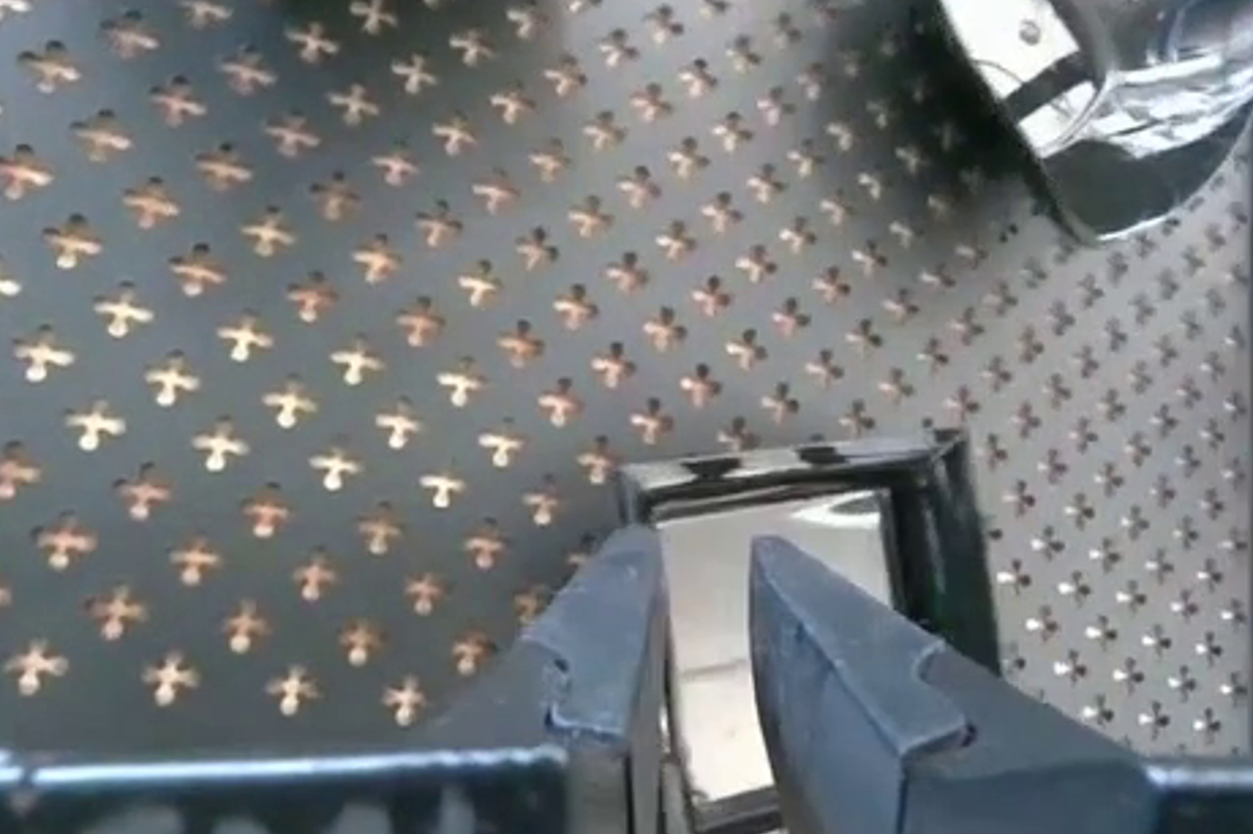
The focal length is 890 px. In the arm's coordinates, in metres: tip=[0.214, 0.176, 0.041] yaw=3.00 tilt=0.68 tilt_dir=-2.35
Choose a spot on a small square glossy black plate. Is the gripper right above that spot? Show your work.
Small square glossy black plate: pixel (848, 508)
Spot straight below the gripper: (601, 573)
Gap right in the picture: about 0.045 m
Gap up in the picture: about 0.011 m
Picture right, in the arm's axes = (cos(yaw), sin(yaw)) = (cos(3.00), sin(3.00)) = (-0.990, 0.141)
Picture up, in the arm's axes = (-sin(yaw), cos(yaw)) = (-0.141, -0.990)
Move = gap right * picture right + gap up * picture up = 0.045 * (-0.990, 0.141) + 0.011 * (-0.141, -0.990) = (-0.046, -0.005) m
Target = tip + move = (0.214, 0.176) + (-0.046, -0.005) = (0.168, 0.171) m
Length of the move = sqrt((-0.046)^2 + (-0.005)^2) = 0.046 m
Lined up (within 0.02 m)? 0.046 >= 0.02, so no
